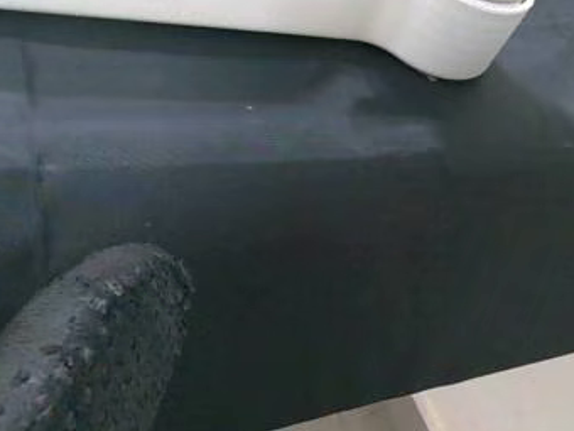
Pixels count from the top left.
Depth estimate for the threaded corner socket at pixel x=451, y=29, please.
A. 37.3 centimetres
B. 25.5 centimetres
B.
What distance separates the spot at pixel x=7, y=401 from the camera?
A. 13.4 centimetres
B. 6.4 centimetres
B.
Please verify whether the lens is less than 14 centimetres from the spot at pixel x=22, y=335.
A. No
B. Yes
B.
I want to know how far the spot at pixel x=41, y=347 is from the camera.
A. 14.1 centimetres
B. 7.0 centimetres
B.
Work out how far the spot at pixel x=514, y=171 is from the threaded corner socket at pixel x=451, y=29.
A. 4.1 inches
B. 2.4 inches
B.
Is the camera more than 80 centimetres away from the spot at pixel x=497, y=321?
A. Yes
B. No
B.
